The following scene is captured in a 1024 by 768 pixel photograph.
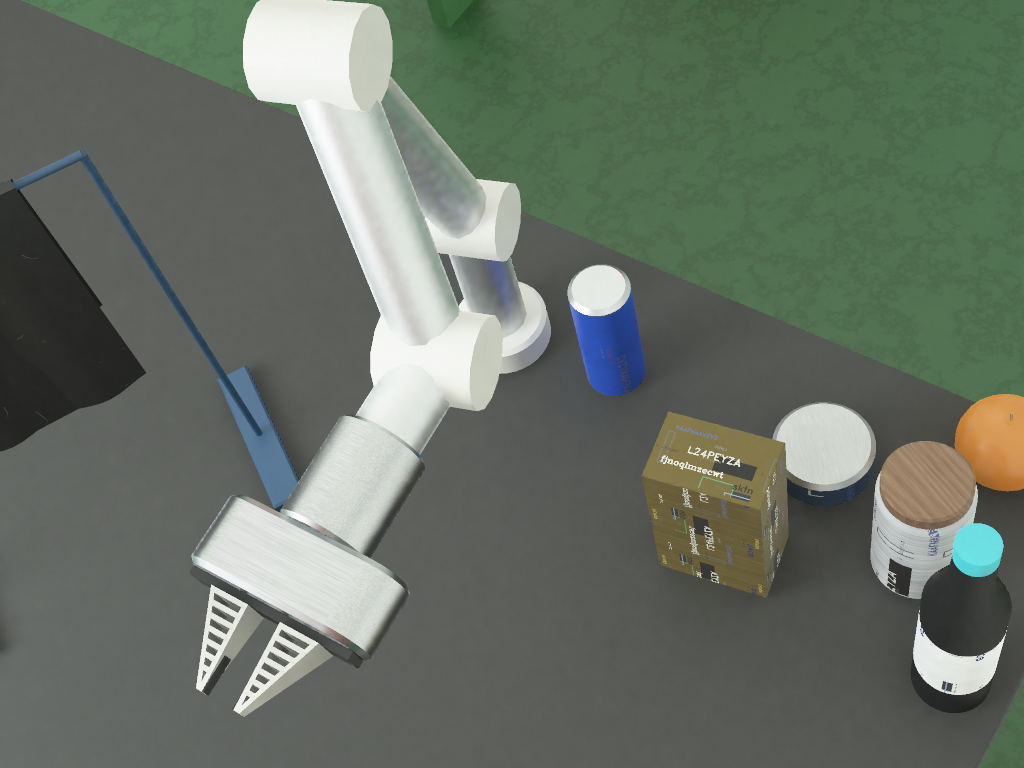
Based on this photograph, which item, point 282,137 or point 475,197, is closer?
point 475,197

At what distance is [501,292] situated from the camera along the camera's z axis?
126.8 centimetres

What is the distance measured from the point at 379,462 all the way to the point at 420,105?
5.008ft

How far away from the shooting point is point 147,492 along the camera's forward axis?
1.341m

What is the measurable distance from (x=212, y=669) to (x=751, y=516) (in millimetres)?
400

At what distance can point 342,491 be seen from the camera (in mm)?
930

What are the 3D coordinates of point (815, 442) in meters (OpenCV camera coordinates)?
(0.252, 0.048, 1.209)

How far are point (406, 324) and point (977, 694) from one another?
0.508 metres

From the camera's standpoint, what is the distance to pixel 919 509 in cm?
105.1

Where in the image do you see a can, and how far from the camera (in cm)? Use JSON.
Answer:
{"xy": [607, 329], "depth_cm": 121.5}

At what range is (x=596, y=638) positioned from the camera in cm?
118.8

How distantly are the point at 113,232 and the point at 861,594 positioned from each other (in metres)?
0.846

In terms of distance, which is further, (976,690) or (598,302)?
(598,302)

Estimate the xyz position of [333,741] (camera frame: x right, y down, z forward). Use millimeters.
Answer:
(-144, 289, 1180)

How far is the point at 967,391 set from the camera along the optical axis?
1927 mm

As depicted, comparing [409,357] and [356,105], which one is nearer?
[356,105]

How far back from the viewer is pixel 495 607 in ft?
3.998

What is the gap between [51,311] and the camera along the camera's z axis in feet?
3.608

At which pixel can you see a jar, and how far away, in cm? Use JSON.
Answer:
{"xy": [919, 513], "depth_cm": 105.0}
